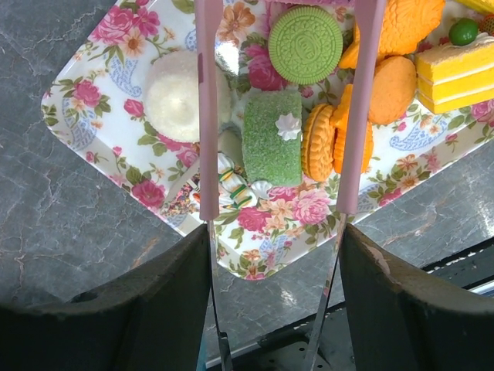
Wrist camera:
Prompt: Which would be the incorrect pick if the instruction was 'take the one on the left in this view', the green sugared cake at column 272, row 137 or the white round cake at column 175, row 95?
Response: the green sugared cake

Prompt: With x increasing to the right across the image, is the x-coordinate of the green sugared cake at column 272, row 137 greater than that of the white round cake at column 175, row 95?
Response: yes

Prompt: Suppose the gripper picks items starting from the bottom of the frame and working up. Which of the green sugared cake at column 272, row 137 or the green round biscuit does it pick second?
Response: the green round biscuit

